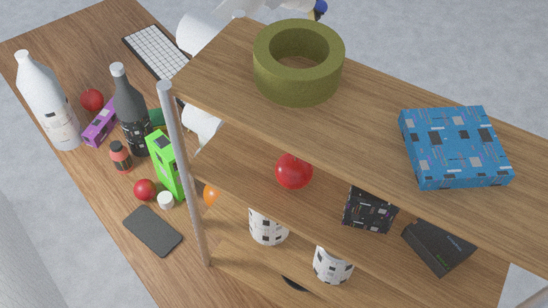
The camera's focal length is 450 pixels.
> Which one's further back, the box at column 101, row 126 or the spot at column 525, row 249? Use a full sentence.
For the box at column 101, row 126 versus the spot at column 525, row 249, the deeper object is the box at column 101, row 126.
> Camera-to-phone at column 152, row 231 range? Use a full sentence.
The phone at column 152, row 231 is at a depth of 3.6 feet.
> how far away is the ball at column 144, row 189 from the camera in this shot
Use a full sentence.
In this image, the depth of the ball at column 144, row 189 is roughly 3.7 feet.
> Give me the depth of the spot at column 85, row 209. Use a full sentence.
Measured from the camera, the spot at column 85, row 209 is 6.3 feet away.
